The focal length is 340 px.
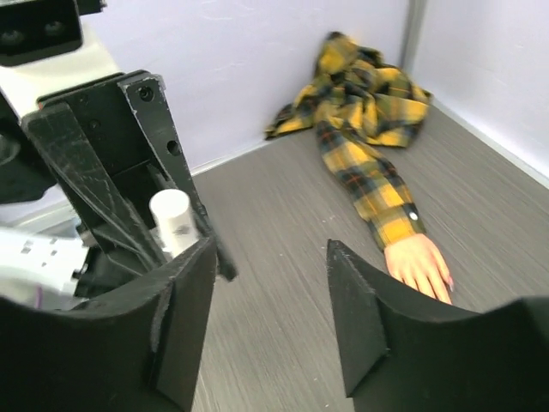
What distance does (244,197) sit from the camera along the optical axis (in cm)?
66.8

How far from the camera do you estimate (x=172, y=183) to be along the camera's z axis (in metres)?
0.19

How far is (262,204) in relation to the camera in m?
0.65

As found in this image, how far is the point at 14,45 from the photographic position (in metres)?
0.16

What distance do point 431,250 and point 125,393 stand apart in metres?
0.53

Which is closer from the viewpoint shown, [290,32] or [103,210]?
[103,210]

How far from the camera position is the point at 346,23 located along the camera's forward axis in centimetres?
70.3

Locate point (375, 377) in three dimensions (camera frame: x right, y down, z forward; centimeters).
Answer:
(2.5, 4.3, 8.4)

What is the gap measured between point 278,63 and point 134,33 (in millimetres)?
284

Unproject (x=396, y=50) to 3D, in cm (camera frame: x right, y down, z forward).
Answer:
(29.4, -37.8, 81.2)

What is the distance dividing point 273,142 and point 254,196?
15.8cm

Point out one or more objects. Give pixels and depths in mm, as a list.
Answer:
- yellow-black plaid sleeve (371,187): 583 mm
- white cap (172,221): 149 mm

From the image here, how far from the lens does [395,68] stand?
28.33 inches

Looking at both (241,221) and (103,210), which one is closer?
(103,210)

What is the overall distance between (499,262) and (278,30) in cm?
56.9

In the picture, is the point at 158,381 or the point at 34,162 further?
the point at 34,162

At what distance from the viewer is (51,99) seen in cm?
17.0

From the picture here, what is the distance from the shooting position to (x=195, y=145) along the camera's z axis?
760 mm
